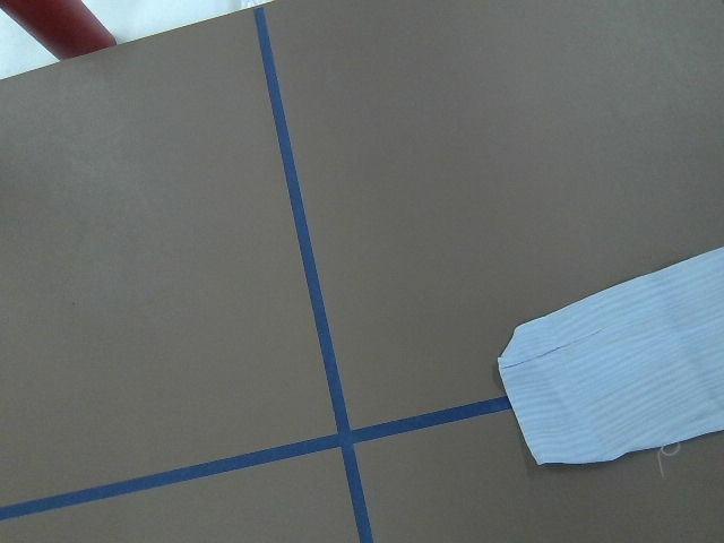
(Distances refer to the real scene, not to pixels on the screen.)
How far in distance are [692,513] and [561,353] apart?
0.142 m

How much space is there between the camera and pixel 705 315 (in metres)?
0.397

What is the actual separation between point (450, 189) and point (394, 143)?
0.214 ft

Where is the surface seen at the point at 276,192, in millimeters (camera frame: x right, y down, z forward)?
(-75, -72, 462)

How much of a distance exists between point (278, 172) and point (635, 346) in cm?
32.3

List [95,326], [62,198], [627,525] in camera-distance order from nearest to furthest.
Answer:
1. [627,525]
2. [95,326]
3. [62,198]

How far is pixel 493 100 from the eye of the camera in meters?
0.456

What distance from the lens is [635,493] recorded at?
1.254ft

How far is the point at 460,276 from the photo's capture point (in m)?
0.428

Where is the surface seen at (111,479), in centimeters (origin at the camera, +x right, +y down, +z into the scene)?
(-20.5, 16.7, 42.8)

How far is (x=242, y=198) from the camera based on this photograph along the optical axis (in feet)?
1.525

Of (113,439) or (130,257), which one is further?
(130,257)

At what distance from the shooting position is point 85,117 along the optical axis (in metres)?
0.501

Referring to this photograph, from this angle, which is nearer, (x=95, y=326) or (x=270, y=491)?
(x=270, y=491)

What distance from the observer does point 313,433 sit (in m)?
0.417

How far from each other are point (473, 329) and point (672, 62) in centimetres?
28.5

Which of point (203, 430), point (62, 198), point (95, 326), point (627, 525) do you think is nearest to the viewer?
point (627, 525)

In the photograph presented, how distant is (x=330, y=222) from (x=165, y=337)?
0.561 feet

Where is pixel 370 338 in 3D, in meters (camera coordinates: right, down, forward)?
(0.006, 0.052, 0.427)

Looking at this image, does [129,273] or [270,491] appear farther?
[129,273]

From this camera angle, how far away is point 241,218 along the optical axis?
1.512 ft

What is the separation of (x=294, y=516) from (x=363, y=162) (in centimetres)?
29.4

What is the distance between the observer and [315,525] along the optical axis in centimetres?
40.3
